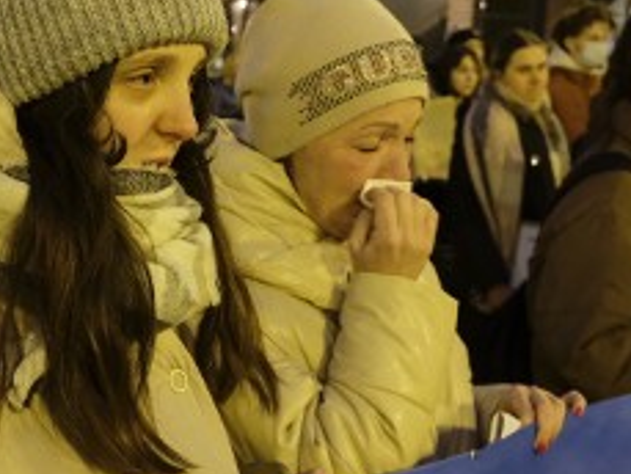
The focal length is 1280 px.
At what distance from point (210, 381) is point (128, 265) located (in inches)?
15.8

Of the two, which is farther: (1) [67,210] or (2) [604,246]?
(2) [604,246]

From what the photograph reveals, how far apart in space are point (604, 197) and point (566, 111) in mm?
3638

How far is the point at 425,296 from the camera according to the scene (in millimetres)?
1901

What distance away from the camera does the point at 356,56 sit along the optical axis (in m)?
2.16

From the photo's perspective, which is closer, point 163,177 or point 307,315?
point 163,177

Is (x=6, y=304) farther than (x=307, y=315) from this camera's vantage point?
No

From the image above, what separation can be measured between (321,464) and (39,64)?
681 millimetres

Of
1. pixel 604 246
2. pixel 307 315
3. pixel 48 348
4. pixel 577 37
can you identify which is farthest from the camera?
pixel 577 37

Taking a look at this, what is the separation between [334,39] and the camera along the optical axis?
2.17 meters

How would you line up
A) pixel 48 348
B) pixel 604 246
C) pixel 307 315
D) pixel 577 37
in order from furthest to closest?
1. pixel 577 37
2. pixel 604 246
3. pixel 307 315
4. pixel 48 348

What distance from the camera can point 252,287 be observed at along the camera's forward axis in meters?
2.03

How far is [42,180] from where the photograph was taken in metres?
1.43

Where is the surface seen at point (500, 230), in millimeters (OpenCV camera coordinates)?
(821, -25, 5825)

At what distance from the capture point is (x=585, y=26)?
692 centimetres

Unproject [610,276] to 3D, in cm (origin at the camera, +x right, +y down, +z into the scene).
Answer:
(75, 11, 332)

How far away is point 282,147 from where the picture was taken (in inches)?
86.9

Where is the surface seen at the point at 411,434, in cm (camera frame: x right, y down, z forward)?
(14, 28, 181)

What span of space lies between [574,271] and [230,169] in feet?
4.83

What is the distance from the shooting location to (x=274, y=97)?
2212mm

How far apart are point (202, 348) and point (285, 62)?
0.63m

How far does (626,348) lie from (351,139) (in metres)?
1.44

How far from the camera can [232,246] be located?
2.05 m
